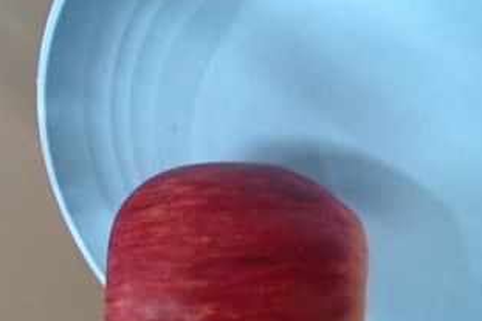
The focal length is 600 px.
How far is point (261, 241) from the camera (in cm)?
13.1
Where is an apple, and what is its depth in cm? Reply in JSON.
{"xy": [236, 281], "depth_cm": 12.8}
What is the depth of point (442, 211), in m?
0.174
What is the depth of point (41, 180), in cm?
24.9
